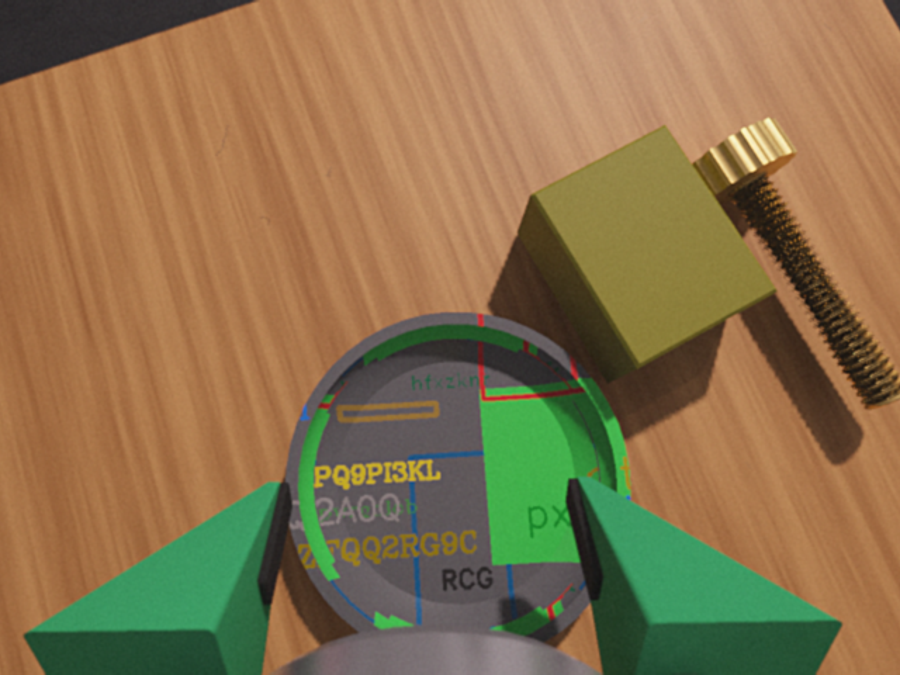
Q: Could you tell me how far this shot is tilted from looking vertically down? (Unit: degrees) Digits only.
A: 12
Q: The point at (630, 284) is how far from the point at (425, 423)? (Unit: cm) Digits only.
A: 7
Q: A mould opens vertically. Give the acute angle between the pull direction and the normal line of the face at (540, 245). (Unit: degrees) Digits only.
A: 90
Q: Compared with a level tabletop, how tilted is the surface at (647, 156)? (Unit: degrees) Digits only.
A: 0
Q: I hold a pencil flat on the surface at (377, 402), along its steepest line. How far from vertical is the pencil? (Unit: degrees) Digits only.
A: 89
